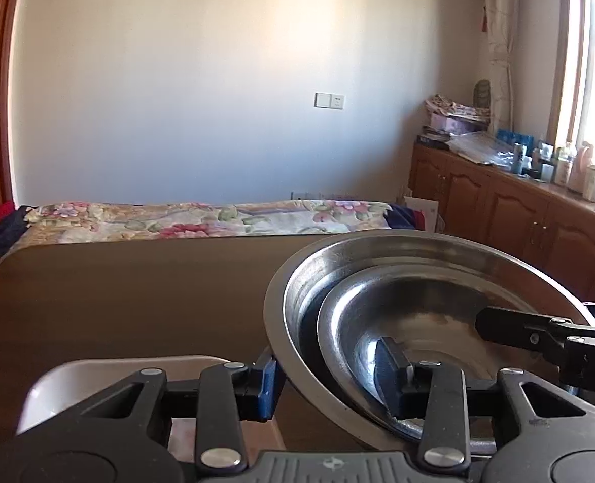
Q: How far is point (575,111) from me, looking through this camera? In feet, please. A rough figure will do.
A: 5
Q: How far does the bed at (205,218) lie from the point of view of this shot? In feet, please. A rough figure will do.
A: 4
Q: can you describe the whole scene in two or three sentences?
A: a black gripper is in the foreground over a dark table, with two shiny metal bowls, one inside the other, and a whitish tub nearby. behind the table there's a bed with a floral cover against a plain pale wall with switches or sockets on it. on the right, a low wooden cabinet by the window has bottles and other clutter on top.
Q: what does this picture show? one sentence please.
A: a black gripper is at a dark table with nested steel bowls and a pale plastic container, with a floral-covered bed behind it.
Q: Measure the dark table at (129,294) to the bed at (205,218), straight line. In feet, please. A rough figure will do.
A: 3
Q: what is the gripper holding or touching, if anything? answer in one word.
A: bowls
